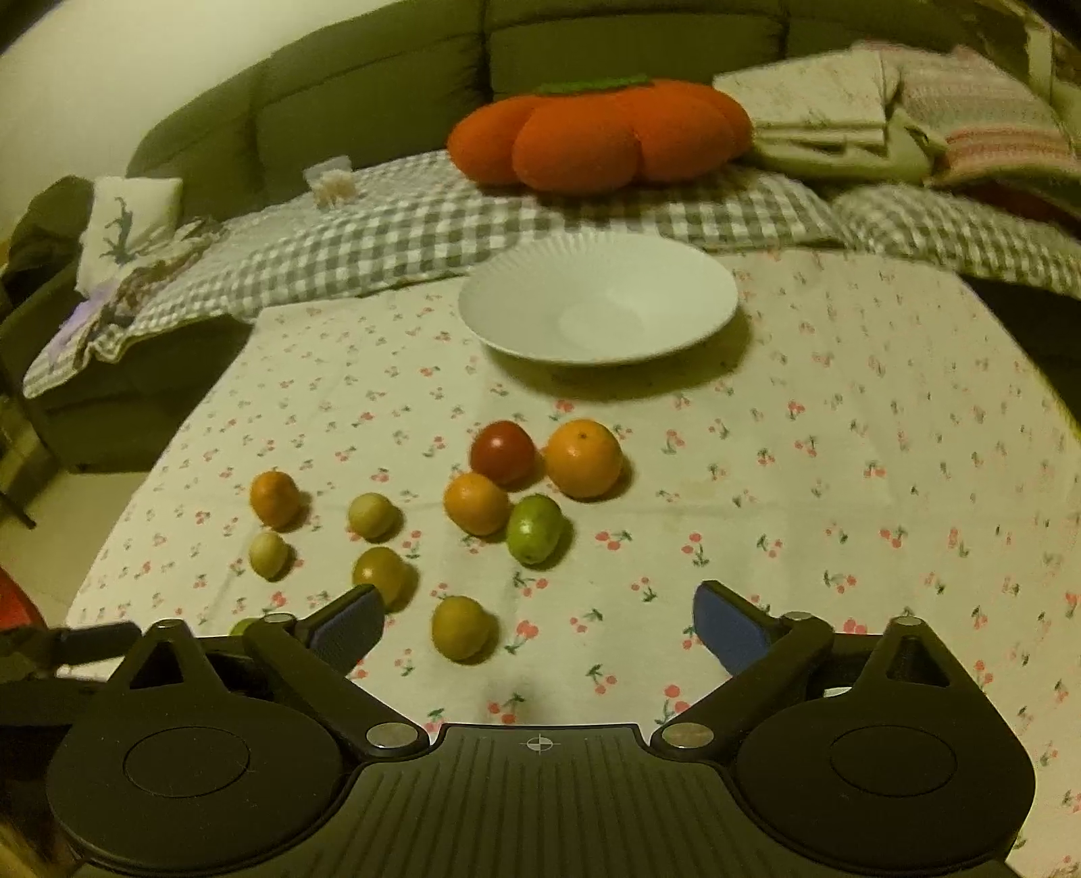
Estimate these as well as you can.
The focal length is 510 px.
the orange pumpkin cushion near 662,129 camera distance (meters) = 0.406
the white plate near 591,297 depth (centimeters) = 41.2
